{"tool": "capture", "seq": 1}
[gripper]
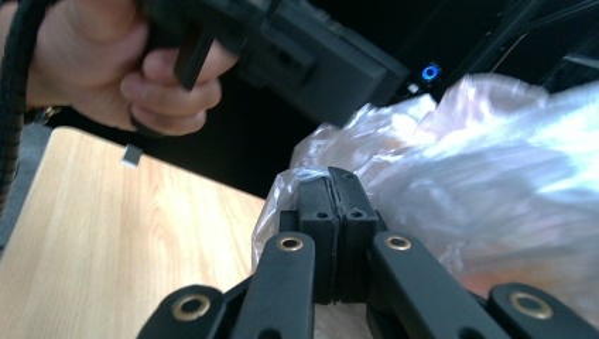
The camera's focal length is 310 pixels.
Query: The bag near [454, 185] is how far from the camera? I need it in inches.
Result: 3.9 inches
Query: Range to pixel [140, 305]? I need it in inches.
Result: 10.8 inches
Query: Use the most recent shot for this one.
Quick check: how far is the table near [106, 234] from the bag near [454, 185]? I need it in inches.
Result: 13.0 inches
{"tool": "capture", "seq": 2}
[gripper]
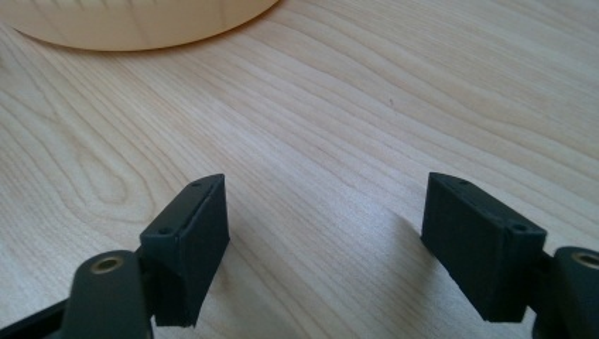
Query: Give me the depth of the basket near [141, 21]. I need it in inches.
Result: 5.3 inches
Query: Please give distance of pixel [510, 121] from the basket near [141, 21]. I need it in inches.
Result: 6.6 inches
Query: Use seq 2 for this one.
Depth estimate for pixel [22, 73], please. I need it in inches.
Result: 5.6 inches
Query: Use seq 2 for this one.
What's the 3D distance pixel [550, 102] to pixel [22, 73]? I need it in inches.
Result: 9.7 inches
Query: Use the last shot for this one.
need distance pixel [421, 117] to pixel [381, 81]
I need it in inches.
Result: 1.1 inches
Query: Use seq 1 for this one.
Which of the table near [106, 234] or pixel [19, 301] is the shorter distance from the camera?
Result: Pixel [19, 301]
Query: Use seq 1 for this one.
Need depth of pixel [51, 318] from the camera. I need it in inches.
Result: 8.8 inches
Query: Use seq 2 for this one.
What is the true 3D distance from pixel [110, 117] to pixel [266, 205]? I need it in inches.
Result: 3.1 inches
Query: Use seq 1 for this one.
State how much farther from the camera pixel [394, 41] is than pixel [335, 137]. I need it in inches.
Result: 49.2 inches
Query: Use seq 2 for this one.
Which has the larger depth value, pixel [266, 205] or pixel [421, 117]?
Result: Pixel [421, 117]
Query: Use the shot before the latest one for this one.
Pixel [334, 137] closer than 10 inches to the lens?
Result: Yes
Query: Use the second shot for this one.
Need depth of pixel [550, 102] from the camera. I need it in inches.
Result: 5.6 inches
